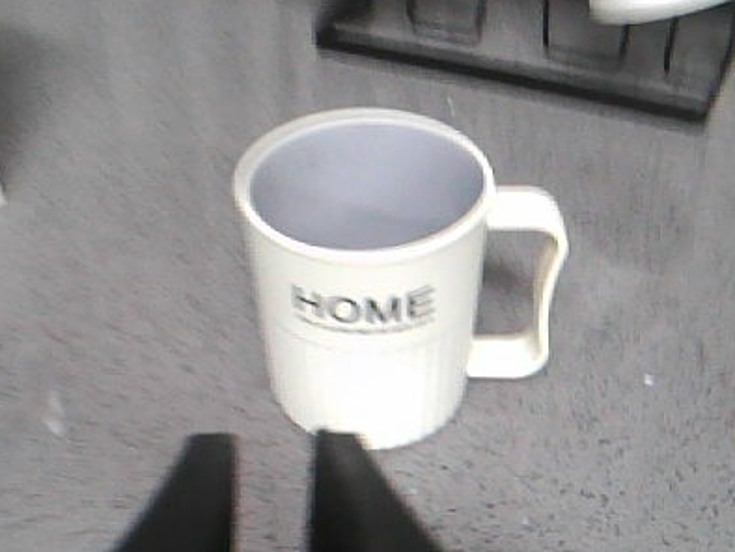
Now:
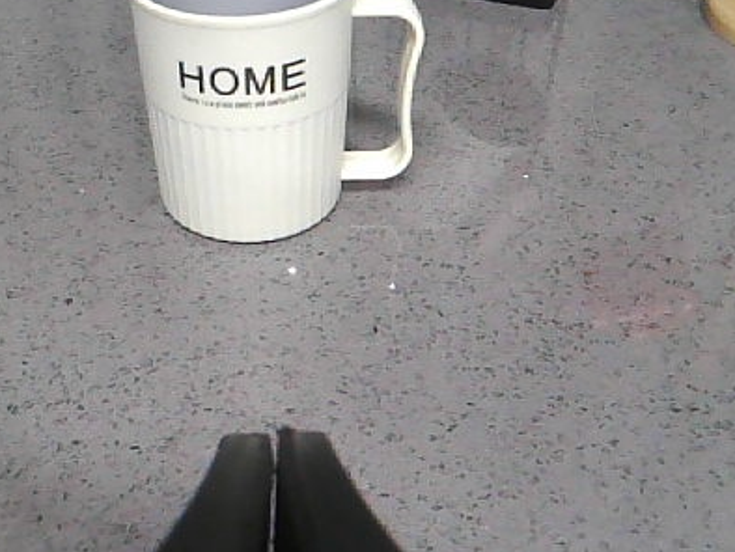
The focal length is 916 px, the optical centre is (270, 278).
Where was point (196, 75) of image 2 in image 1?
[314, 301]
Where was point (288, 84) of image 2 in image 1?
[414, 313]
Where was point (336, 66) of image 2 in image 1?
[468, 286]
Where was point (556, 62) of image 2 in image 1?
[709, 202]
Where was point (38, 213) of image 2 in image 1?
[145, 397]
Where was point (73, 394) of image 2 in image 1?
out of view
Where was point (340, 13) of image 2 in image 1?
[474, 238]
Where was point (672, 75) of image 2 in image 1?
out of view
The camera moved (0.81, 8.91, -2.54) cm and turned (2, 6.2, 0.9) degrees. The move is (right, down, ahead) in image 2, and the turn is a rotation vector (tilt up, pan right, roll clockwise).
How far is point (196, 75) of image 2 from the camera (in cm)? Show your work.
Same point in image 1: (314, 301)
Lens distortion: small
Corrected for the turn = (314, 301) rotated by (-2, -6.2, -0.9) degrees = (215, 333)
Disparity in y = 333 - 75 = 258 px
Pixels from centre = 333 - 278 = 55 px
Depth = (focal length * move down - pixels from centre * move ahead) / disparity = (916 * 8.91 - 55 * (-2.54)) / 258 = (8161.56 - (-139.7)) / 258 = 8301.26 / 258 = 32.2 cm
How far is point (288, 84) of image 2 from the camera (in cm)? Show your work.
Same point in image 1: (414, 313)
Lens distortion: small
Corrected for the turn = (414, 313) rotated by (-2, -6.2, -0.9) degrees = (315, 343)
Disparity in y = 343 - 84 = 259 px
Pixels from centre = 343 - 278 = 65 px
Depth = (focal length * move down - pixels from centre * move ahead) / disparity = (916 * 8.91 - 65 * (-2.54)) / 259 = (8161.56 - (-165.1)) / 259 = 8326.66 / 259 = 32.1 cm
